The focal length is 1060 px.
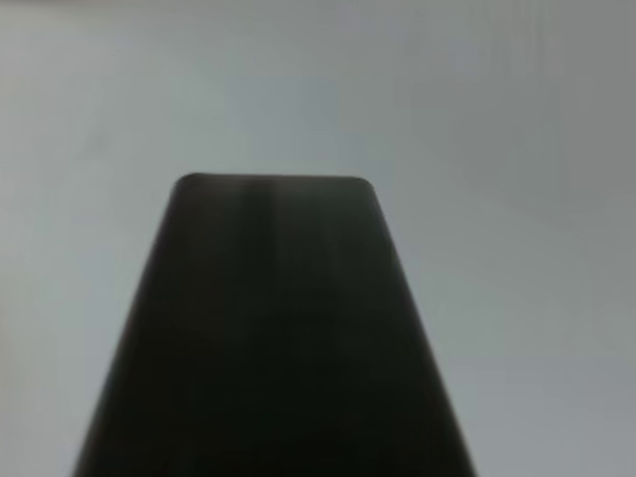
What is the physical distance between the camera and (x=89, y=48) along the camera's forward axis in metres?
0.30

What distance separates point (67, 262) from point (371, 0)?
0.379 ft

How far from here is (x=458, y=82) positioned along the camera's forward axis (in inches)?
12.04

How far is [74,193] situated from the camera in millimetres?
308

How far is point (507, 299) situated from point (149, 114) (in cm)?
11.7

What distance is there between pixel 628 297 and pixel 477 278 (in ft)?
0.14

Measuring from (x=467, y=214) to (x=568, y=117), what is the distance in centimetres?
3.8

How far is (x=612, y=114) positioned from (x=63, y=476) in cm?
19.3

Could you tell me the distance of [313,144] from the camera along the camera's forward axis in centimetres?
30.8

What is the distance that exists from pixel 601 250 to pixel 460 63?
0.07m

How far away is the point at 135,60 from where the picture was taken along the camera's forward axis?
30.2 cm

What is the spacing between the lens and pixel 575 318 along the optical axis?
31.7 centimetres

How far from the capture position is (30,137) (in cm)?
30.5

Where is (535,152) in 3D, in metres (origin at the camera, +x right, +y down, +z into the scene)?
(0.061, -0.024, 0.309)

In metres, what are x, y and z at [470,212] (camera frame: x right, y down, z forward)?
(0.044, -0.007, 0.312)

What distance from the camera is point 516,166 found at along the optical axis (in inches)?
12.20

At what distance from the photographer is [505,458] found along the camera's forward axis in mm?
323

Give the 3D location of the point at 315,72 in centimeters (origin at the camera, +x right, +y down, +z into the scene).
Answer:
(-0.1, -4.7, 30.5)
